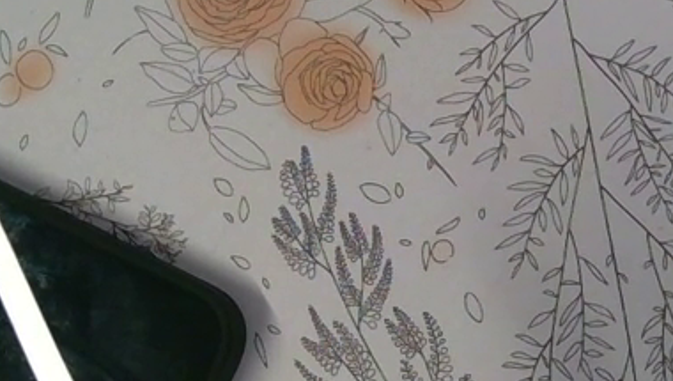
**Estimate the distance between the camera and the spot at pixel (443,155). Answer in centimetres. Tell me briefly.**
19.9 centimeters, roughly.

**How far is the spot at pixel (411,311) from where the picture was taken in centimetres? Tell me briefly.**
Looks like 19.4 centimeters.

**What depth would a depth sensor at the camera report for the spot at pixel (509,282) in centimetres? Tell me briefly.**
Roughly 18.9 centimeters.

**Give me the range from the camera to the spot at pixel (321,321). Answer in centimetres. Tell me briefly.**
19.9 centimeters, roughly.

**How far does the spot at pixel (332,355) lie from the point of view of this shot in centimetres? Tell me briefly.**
Its depth is about 19.7 centimeters.

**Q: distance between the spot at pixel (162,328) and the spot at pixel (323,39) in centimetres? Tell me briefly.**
I'd say 8.8 centimeters.

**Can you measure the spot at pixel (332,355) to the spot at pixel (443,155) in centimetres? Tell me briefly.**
About 6.0 centimeters apart.

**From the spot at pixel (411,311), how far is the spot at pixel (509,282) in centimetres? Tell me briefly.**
Looks like 2.6 centimeters.

